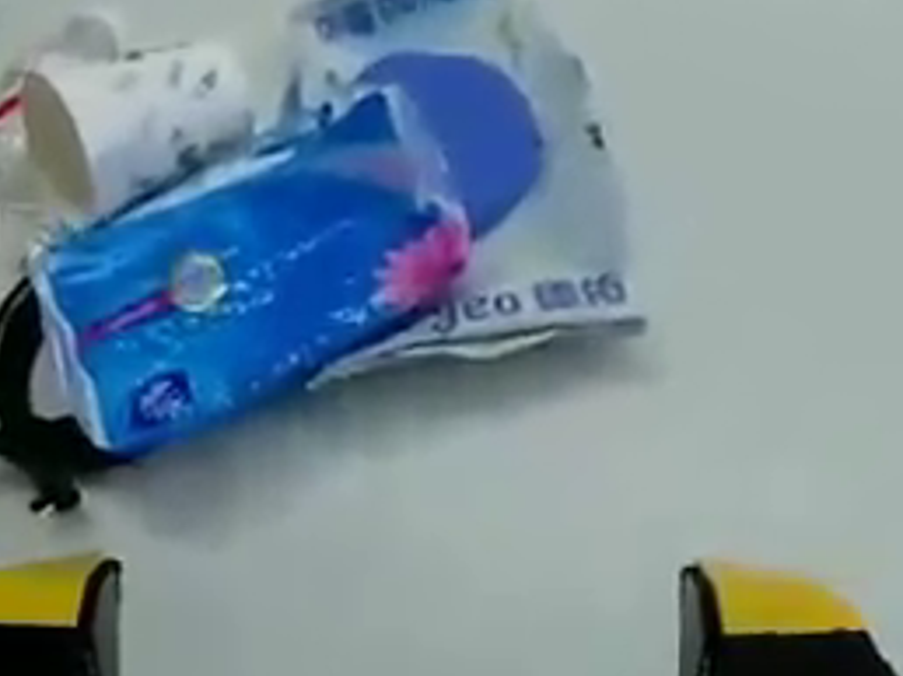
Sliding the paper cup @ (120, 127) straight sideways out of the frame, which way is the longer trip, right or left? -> Right.
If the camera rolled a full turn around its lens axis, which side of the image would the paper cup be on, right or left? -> Left.
